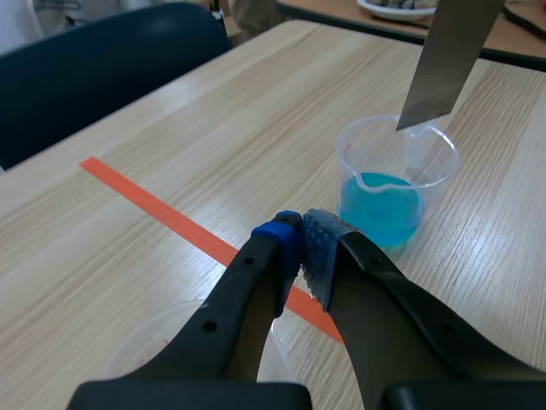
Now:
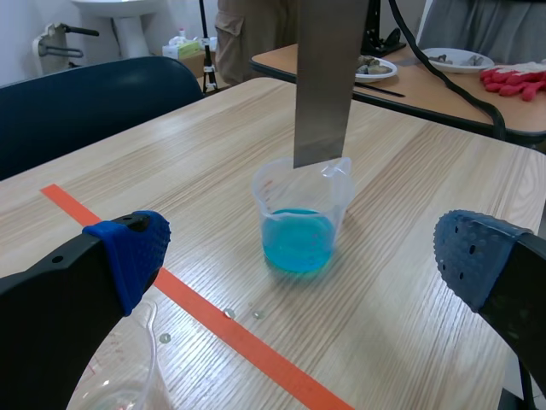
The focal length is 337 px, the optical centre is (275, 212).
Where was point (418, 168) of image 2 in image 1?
[491, 119]
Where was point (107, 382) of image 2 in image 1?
hidden
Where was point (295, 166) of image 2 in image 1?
[399, 127]
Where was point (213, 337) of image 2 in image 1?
[305, 323]
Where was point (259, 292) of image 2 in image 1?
hidden
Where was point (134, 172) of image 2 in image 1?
[176, 139]
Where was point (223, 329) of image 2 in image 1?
[313, 313]
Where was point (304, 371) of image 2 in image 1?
hidden
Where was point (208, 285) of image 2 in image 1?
hidden
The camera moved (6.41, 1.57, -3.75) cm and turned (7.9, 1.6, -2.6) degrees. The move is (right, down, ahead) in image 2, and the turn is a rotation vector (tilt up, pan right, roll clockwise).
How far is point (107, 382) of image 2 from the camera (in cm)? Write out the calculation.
Same point in image 1: hidden, so can't triangulate
Depth ≈ 25.5 cm
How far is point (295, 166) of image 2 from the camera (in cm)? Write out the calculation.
Same point in image 1: (399, 127)
Lens distortion: small
With the camera's turn undone = (399, 127) rotated by (-7.9, -1.6, 2.6) degrees = (388, 181)
Disparity in x = 388 − 295 = 93 px
Pixels from centre = 388 − 275 = 113 px
Depth = (focal length × move right − pixels from centre × move ahead) ÷ disparity = (337 × 6.41 − 113 × (-3.75)) ÷ 93 = (2160.17 − (-423.75)) ÷ 93 = 2583.92 ÷ 93 = 27.8 cm
